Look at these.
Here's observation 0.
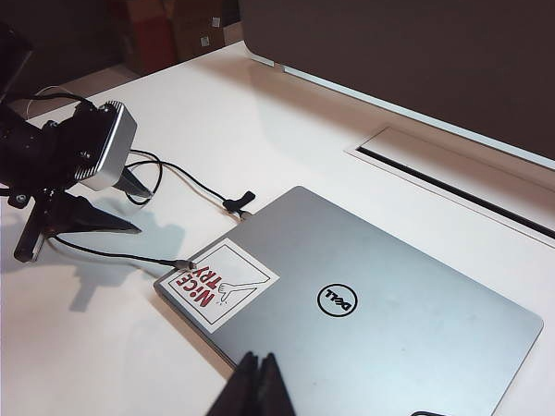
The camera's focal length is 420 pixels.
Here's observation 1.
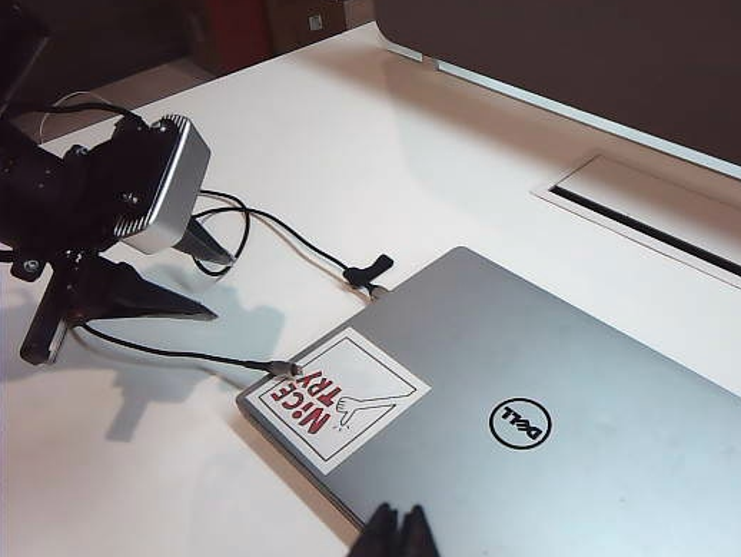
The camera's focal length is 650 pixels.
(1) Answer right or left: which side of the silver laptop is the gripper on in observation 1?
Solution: left
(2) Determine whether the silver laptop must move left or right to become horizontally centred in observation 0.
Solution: left
